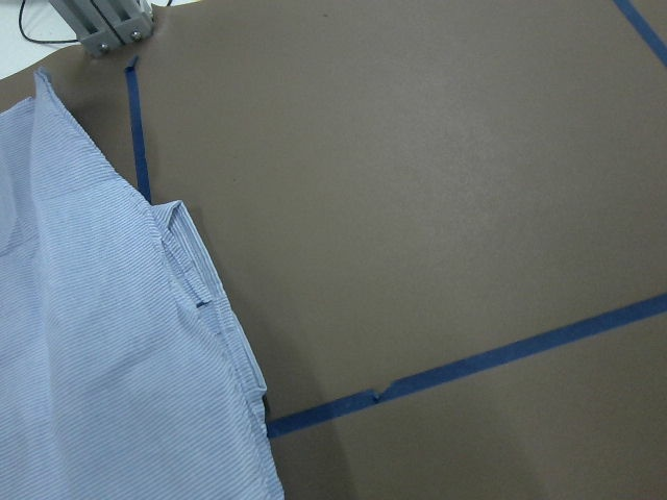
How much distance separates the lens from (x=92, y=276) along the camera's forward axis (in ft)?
1.140

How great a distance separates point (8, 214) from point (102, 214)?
10.5 cm

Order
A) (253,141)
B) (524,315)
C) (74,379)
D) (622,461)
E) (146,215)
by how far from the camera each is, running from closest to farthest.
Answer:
(622,461), (524,315), (74,379), (146,215), (253,141)

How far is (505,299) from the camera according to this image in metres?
0.295

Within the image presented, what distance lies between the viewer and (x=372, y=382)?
291 millimetres

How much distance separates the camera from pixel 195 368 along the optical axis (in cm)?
30.8

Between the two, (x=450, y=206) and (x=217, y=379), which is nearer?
(x=217, y=379)

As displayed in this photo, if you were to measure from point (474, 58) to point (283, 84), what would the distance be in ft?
0.505

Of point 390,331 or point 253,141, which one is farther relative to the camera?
point 253,141

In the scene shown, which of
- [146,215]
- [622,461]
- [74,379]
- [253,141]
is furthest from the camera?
[253,141]

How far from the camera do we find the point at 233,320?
1.047 ft

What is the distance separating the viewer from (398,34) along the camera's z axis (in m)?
0.399

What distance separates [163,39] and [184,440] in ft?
1.182

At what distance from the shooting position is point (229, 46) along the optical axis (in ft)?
1.421

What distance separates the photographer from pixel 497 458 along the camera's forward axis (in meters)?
0.262

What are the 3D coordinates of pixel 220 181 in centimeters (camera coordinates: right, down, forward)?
(-8.9, -5.2, 37.6)

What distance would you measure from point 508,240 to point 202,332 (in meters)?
0.208

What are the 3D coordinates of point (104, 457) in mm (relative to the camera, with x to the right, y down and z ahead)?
(-143, 130, 299)

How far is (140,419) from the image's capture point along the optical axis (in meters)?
0.303

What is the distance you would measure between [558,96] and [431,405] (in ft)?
0.771

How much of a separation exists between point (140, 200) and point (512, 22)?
0.322 m

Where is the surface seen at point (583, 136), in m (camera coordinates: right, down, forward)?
(0.169, -0.076, 0.328)

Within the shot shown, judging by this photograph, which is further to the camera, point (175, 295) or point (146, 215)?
point (146, 215)
